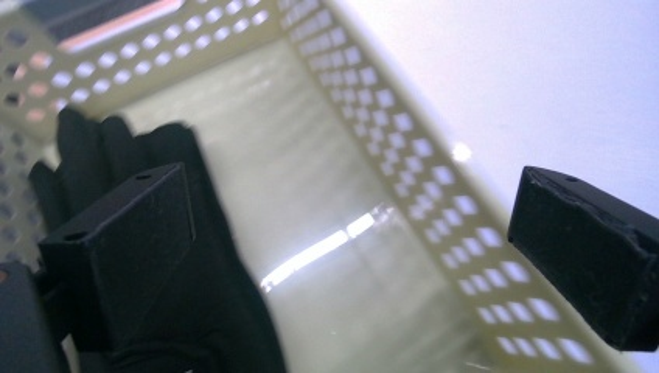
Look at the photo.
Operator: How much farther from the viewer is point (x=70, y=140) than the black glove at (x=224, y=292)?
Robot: 2.7 cm
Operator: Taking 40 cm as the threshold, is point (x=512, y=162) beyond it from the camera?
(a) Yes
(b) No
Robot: (b) No
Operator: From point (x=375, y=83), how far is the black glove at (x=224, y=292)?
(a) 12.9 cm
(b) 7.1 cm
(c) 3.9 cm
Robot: (a) 12.9 cm
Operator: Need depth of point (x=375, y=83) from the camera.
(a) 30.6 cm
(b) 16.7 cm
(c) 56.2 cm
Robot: (b) 16.7 cm
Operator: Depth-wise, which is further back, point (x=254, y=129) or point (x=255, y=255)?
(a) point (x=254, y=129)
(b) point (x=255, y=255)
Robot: (a) point (x=254, y=129)
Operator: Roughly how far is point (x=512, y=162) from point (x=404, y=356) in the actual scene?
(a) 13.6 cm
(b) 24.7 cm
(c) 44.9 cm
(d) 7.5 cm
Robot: (a) 13.6 cm
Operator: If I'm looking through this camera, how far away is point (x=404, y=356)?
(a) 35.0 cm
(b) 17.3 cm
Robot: (b) 17.3 cm
